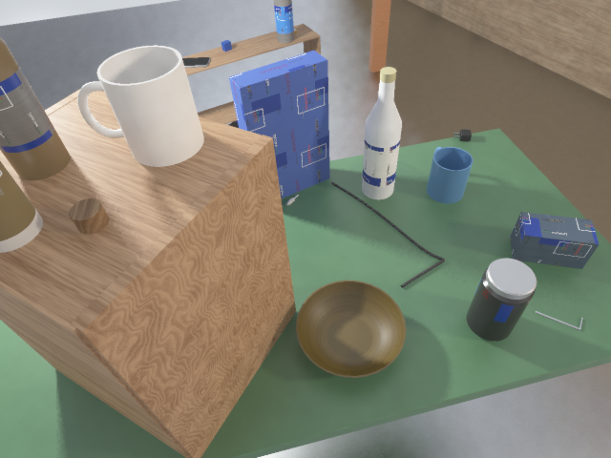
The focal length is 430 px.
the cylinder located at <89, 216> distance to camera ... 16.4 inches
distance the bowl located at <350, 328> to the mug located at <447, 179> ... 15.8 inches
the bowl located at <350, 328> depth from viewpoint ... 30.6 inches
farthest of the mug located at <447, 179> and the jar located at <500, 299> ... The mug
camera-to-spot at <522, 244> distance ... 32.7 inches
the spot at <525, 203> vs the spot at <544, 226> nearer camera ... The spot at <544, 226>
